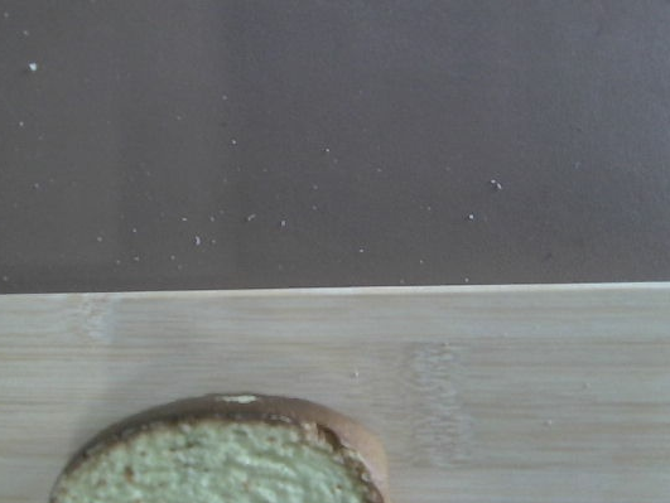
Relative to the camera, the surface at 245,300 sits at a depth of 19 cm.
Along the camera's viewing axis, the surface at 597,464 is 18 cm out.
Seen from the camera, the surface at 335,122 lies at a depth of 21 cm.
The surface at 160,446 lies at roughly 17 cm from the camera.
Relative to the camera, the surface at 317,308 sits at a depth of 19 cm.
The range from the camera to the surface at 123,130 is 21 cm.
